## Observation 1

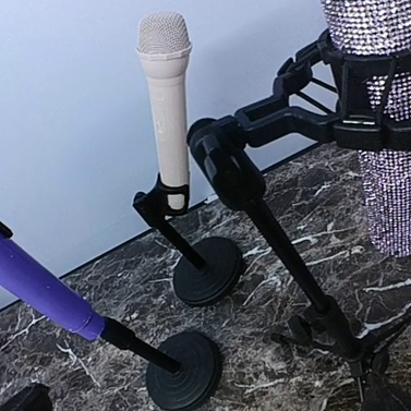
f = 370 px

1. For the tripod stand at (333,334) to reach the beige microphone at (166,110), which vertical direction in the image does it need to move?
up
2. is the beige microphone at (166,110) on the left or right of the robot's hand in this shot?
left
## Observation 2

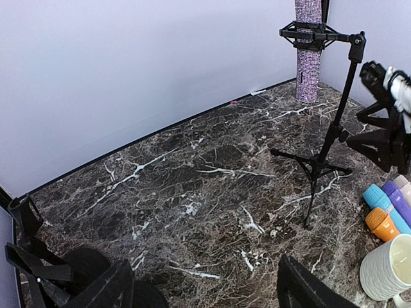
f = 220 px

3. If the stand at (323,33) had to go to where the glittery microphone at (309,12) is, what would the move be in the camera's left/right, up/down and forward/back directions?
2.0 cm left, 3.1 cm up, 0.4 cm back
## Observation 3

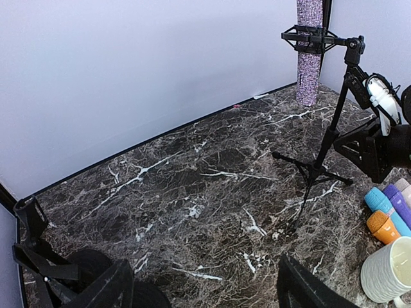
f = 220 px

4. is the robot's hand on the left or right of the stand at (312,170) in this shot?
left
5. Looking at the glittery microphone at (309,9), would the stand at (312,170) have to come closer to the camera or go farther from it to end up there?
closer
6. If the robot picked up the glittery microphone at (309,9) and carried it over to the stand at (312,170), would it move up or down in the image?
down
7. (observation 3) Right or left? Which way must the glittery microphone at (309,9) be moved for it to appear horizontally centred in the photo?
left
